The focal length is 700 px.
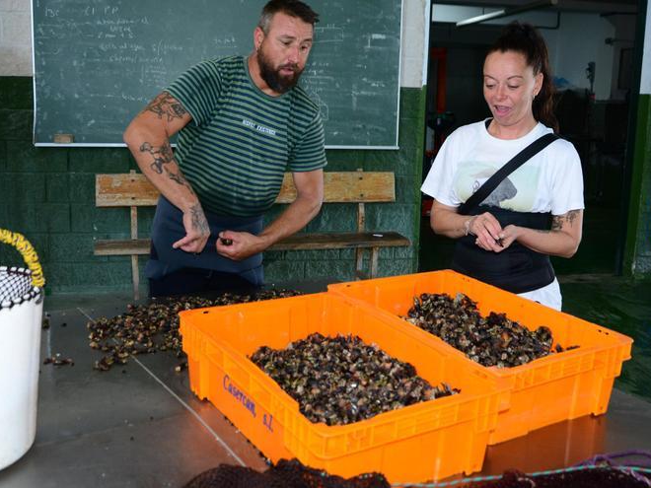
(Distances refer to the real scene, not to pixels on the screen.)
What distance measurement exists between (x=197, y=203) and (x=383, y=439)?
46.0 inches

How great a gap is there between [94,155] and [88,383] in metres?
3.24

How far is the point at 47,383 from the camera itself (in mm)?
1528

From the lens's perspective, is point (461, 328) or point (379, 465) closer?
point (379, 465)

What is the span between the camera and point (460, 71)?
41.4 ft

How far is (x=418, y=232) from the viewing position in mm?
5174

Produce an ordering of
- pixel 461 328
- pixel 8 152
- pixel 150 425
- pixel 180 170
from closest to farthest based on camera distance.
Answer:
pixel 150 425 → pixel 461 328 → pixel 180 170 → pixel 8 152

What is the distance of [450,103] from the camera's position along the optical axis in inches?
499

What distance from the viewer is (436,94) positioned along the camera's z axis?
11.9 metres

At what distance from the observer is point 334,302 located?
5.52ft

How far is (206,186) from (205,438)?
1.16 m

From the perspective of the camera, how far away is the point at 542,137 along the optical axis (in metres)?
2.09

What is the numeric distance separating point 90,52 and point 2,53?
1.69 feet

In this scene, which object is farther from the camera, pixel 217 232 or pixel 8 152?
pixel 8 152

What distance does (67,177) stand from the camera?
449cm

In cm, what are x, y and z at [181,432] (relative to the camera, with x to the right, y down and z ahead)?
(-27, 36, 132)

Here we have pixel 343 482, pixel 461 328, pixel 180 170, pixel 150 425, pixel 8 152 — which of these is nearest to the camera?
pixel 343 482

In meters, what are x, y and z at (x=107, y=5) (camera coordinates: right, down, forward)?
(-1.35, -1.48, 4.30)

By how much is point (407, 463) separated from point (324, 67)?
3964mm

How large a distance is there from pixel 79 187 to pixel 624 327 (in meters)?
3.63

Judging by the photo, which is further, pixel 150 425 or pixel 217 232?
pixel 217 232

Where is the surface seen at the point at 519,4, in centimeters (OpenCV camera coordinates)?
(260, -322, 939)

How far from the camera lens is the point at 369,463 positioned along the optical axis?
107cm
